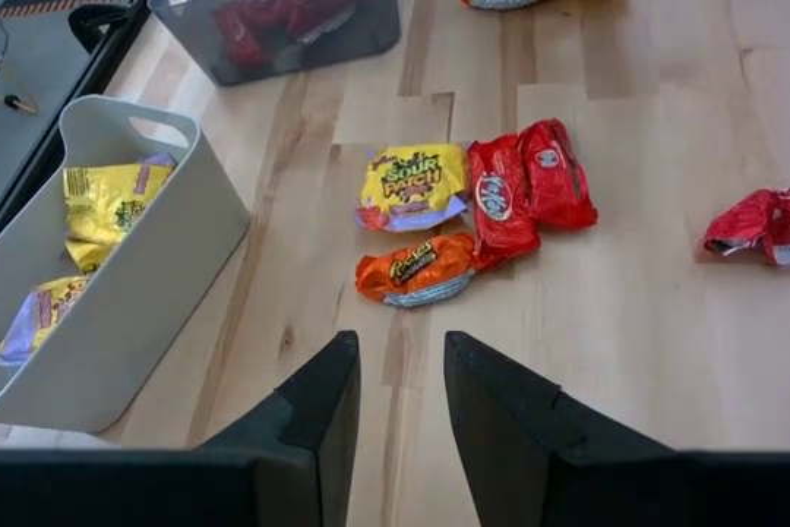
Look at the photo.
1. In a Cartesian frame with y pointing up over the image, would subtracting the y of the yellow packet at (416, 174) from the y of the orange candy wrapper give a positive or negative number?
Negative.
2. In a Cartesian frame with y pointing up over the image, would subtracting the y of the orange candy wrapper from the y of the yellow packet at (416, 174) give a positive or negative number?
Positive.
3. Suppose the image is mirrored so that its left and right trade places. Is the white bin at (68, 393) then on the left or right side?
Right.
